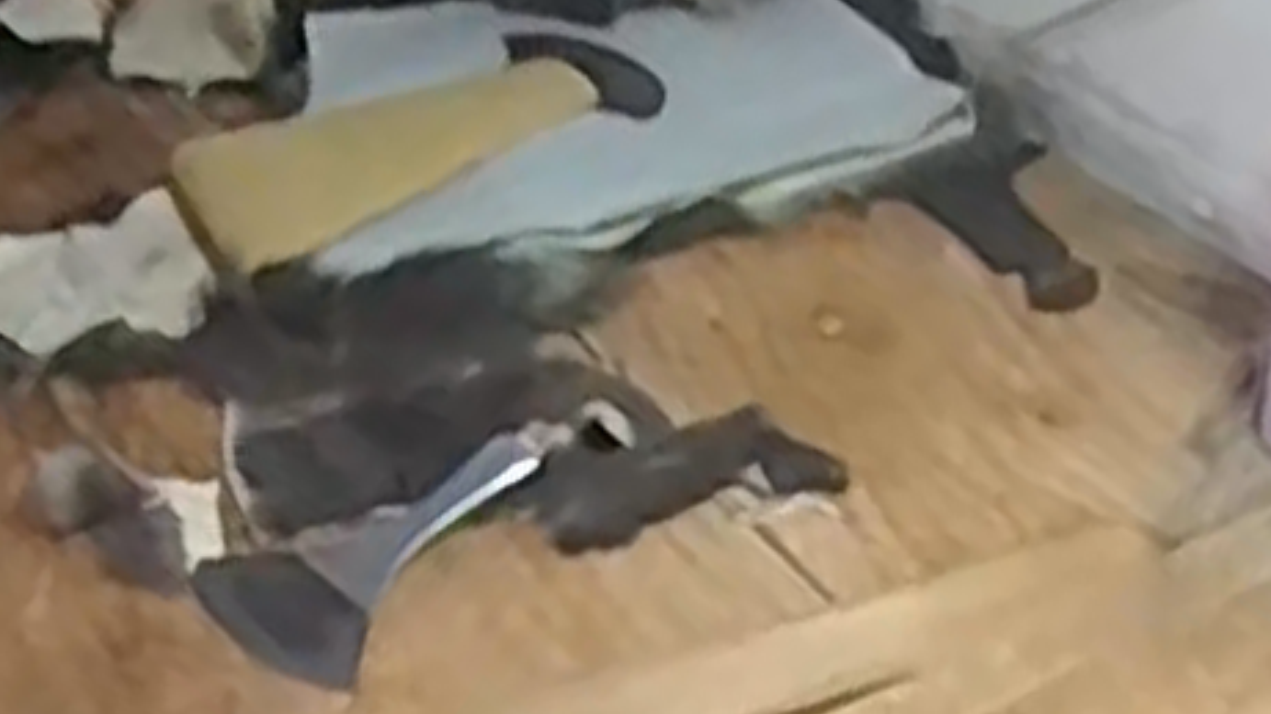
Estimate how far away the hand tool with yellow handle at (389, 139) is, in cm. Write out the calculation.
Endpoints: (185, 221), (643, 67)
Physical span ≈ 24.4 cm
Span in pixels = sqrt((643 - 185)^2 + (221 - 67)^2) = 483 px
Focal length ≈ 2010 px
Distance from the camera = focal length * physical span / span in pixels = 2010 * 24.4 / 483 = 101.5 cm
